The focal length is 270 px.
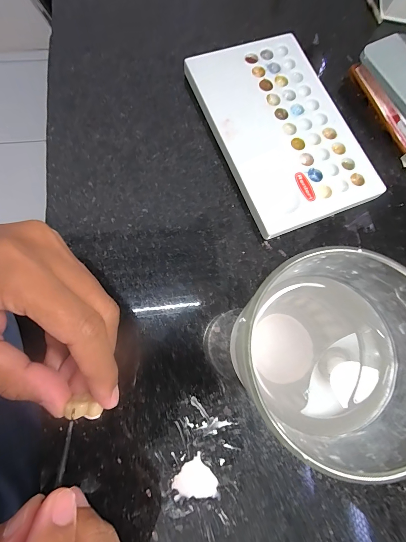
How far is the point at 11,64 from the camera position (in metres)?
1.178

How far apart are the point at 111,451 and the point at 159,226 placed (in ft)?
0.454

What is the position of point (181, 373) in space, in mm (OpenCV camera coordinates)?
(-13, 62, 167)

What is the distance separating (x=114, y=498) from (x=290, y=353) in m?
0.124

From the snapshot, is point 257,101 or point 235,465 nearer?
point 235,465

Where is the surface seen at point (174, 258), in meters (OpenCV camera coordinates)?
(-0.019, -0.008, 0.185)

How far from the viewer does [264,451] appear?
15.9 centimetres

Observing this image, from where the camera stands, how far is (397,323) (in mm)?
103

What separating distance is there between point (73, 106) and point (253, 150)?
5.54 inches

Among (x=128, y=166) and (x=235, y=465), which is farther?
(x=128, y=166)

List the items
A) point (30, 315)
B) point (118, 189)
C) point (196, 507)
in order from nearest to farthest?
point (30, 315) < point (196, 507) < point (118, 189)

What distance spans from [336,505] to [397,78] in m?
0.294

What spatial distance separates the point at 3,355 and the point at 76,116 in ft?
0.572

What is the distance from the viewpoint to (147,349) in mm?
170

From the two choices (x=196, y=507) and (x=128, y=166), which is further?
(x=128, y=166)

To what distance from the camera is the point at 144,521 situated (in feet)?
0.483

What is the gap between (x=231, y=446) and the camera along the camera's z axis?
158mm

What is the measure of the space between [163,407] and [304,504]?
0.095 metres

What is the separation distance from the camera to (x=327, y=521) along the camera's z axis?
152 millimetres

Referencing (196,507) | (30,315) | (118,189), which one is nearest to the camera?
(30,315)

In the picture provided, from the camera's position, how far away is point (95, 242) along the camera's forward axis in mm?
186

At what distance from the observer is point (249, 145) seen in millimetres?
200

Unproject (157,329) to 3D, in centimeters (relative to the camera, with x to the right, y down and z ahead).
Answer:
(-2.9, 3.7, 17.2)
